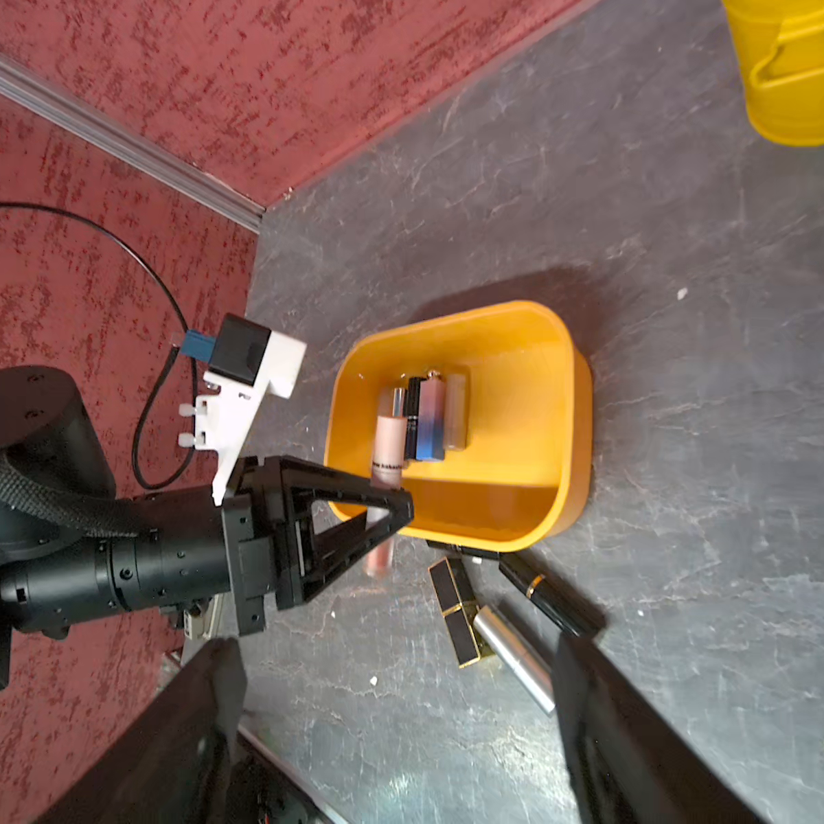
Operator: What's the straight-line gap from fingertip to the silver tube @ <498, 633>? [meters] Roughly is fine.
Robot: 0.28
